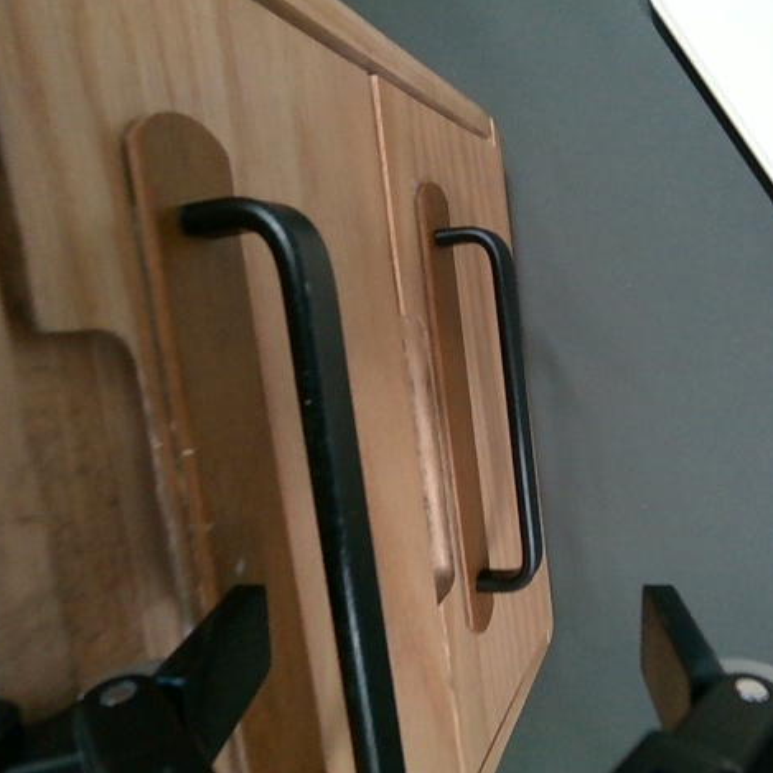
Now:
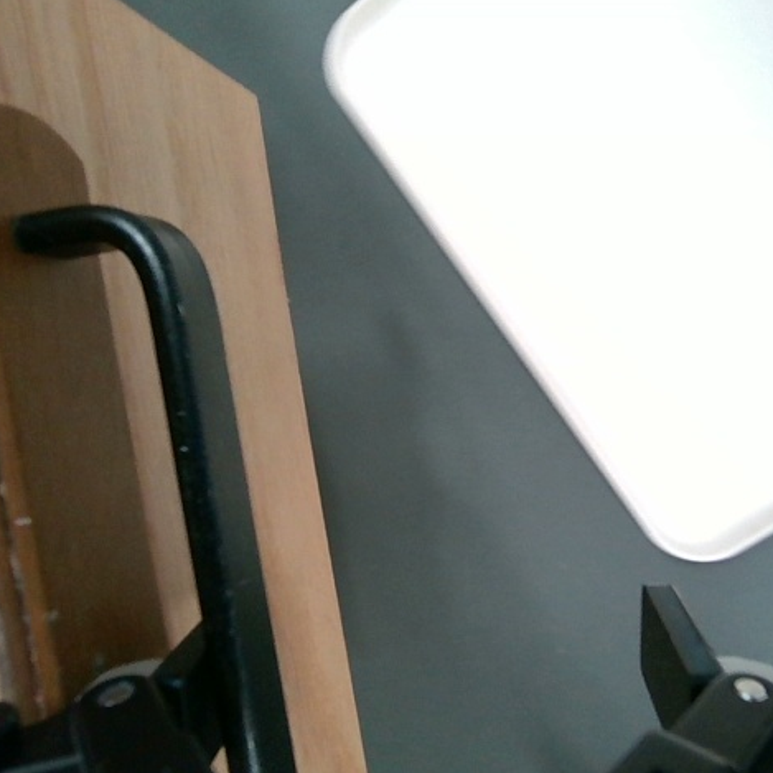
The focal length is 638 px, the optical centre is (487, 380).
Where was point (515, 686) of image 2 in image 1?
out of view
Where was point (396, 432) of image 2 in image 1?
[691, 370]
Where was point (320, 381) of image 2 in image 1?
[610, 314]
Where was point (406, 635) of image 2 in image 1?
[680, 576]
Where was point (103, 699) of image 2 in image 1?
on the gripper
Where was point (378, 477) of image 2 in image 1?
[666, 415]
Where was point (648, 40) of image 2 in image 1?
out of view
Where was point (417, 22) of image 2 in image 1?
out of view
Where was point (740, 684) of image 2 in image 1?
on the gripper
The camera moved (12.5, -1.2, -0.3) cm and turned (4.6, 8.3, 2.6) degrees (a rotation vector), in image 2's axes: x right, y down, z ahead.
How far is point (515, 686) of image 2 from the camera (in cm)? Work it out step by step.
In image 1: out of view, so can't triangulate
Depth ≈ 40.4 cm
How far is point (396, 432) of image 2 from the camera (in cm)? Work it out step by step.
In image 1: (691, 370)
Lens distortion: small
Corrected for the turn = (691, 370) rotated by (-4.6, -8.3, -2.6) degrees = (594, 414)
Shift in x = 594 − 396 = 198 px
Pixels from centre = 594 − 487 = 107 px
Depth = (focal length × move right − pixels from centre × move ahead) / shift = (638 × 12.5 − 107 × (-0.3)) / 198 = (7975 − (-32.1)) / 198 = 8007.1 / 198 = 40.4 cm
